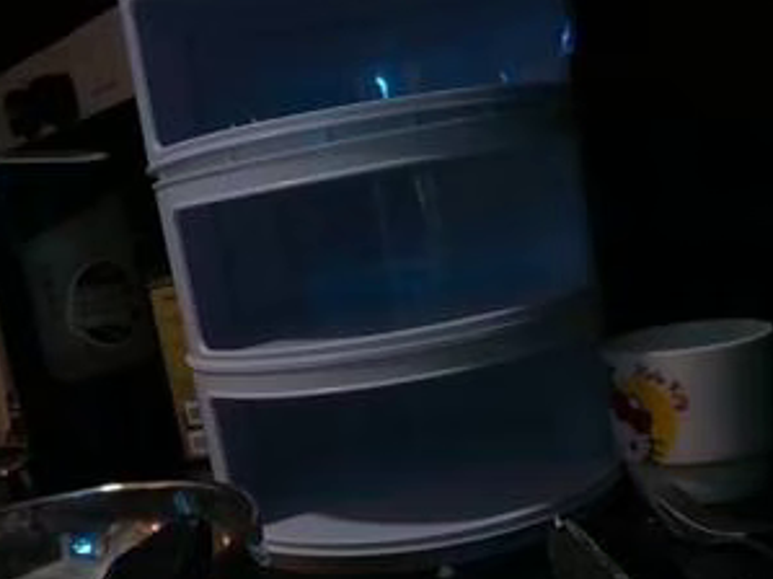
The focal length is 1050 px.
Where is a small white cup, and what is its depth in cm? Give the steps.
Location: (691, 381)
Edge pixels: (614, 410), (771, 410)
Size in pixels = 771 − 614 = 157 px
True size ≈ 7.4 cm
Depth = focal length × true size ÷ size in pixels = 1050 × 7.4 ÷ 157 = 49.5 cm
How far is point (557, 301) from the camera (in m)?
0.510
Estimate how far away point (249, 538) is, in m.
0.381
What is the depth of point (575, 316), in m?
0.520
